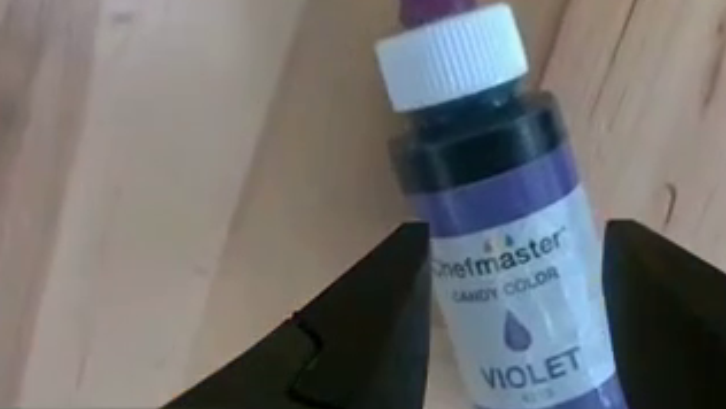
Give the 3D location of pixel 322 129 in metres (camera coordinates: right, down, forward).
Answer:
(-0.008, -0.016, 0.165)

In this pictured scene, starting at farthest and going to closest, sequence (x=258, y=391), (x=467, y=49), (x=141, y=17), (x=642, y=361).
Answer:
(x=141, y=17) > (x=467, y=49) > (x=642, y=361) > (x=258, y=391)

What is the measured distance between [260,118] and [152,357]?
0.186 ft

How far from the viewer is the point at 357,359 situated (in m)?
0.07

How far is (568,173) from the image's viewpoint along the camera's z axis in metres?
0.14

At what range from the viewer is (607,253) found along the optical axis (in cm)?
10.3

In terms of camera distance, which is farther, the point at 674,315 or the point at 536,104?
the point at 536,104

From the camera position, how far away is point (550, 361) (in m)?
0.14

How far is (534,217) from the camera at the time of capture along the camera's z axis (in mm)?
134

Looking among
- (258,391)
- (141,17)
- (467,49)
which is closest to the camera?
(258,391)

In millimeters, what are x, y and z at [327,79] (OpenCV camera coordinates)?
(-7, -27, 163)

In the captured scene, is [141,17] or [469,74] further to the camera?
[141,17]

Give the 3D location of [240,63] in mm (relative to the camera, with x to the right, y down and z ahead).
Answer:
(-25, -30, 162)

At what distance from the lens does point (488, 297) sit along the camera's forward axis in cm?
13.8

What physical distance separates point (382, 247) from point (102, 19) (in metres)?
0.09

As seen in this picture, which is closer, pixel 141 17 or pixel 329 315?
pixel 329 315

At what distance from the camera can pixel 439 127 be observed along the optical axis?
0.447ft

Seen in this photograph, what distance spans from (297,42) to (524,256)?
0.220 ft

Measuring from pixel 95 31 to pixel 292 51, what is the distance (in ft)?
0.13

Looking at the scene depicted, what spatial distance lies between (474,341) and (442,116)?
4.3 centimetres

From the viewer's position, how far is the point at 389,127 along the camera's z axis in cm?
16.6

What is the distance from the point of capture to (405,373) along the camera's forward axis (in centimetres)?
8.2

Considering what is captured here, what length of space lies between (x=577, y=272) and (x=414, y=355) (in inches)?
2.33
